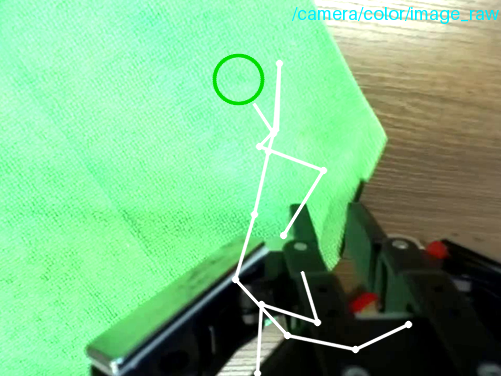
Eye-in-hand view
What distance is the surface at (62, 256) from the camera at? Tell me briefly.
21.4 cm from the camera.
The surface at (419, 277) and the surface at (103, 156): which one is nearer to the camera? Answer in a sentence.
It looks like the surface at (419, 277) is nearer.
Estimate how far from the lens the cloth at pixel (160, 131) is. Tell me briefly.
20.2 cm from the camera.
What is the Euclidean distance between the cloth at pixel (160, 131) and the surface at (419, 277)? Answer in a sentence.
I get 14.8 cm.
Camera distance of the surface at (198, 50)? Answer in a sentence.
The camera is 19.4 cm from the surface at (198, 50).
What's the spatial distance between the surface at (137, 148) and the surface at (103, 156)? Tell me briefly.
1.8 cm or so.
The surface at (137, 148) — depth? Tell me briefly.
Roughly 20.3 cm.
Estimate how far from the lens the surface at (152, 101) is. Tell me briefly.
19.8 cm, roughly.
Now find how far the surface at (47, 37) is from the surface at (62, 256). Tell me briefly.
Around 11.2 cm, point to point.
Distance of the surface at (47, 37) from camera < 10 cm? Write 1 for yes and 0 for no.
0
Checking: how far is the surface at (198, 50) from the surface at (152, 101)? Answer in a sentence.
It's about 3.4 cm.
